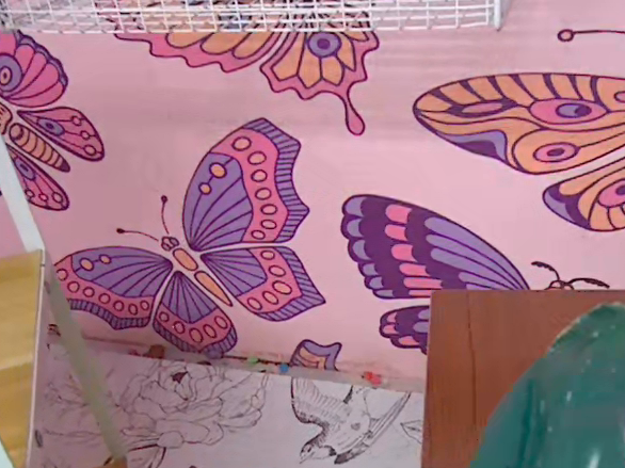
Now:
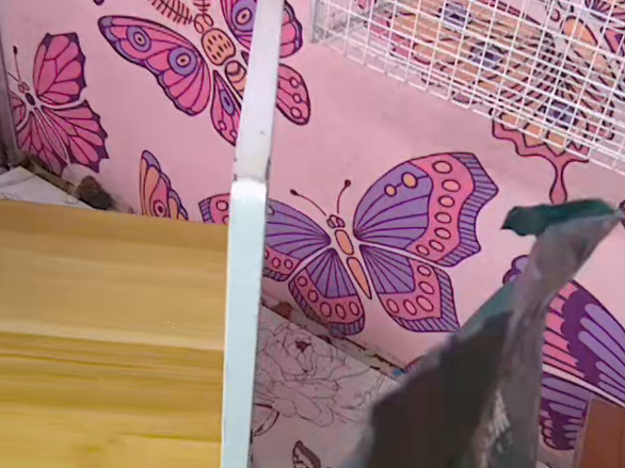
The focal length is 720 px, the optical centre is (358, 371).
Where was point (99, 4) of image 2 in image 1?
out of view
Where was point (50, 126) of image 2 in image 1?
out of view
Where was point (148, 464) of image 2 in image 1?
out of view
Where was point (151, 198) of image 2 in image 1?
out of view
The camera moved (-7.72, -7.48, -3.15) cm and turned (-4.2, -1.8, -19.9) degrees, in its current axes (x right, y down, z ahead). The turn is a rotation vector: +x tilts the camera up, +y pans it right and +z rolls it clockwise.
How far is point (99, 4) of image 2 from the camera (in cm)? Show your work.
In image 1: out of view, so can't triangulate
Estimated depth ≈ 70.5 cm
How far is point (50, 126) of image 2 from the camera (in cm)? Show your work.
In image 1: out of view, so can't triangulate
Estimated depth ≈ 82.9 cm
